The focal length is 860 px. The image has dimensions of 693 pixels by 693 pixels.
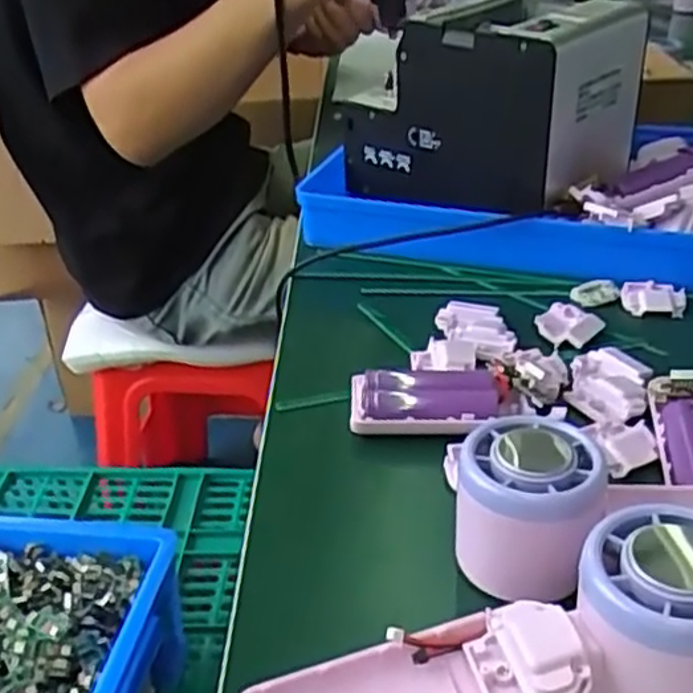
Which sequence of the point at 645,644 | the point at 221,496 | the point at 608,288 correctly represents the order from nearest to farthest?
the point at 645,644, the point at 608,288, the point at 221,496

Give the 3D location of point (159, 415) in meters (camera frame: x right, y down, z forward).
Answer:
(-0.307, 0.114, 1.411)

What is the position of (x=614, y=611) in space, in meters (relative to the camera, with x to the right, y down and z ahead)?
(0.079, 0.078, 0.249)

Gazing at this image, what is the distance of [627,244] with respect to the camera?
54.8cm

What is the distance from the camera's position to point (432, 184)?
2.103ft

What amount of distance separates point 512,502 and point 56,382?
1.535 meters

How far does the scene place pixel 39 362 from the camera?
1773mm

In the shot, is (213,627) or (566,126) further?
(213,627)

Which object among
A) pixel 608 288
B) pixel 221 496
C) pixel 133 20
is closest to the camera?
pixel 608 288

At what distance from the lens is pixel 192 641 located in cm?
76.1

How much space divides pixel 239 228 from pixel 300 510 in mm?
590

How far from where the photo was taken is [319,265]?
1.905 ft

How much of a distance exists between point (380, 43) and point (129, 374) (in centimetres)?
49.7

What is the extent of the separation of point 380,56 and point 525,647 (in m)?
0.836

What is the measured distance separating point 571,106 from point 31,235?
0.981 metres

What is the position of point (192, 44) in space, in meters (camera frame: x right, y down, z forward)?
(-0.130, -0.255, 0.733)

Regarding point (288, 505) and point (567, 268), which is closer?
point (288, 505)

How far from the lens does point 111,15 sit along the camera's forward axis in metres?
0.755

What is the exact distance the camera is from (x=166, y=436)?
146.7cm

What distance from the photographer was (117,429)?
1.107 metres

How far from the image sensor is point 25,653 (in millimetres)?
600

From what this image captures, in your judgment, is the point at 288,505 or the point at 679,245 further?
the point at 679,245

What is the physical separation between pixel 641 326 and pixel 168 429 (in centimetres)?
107.2
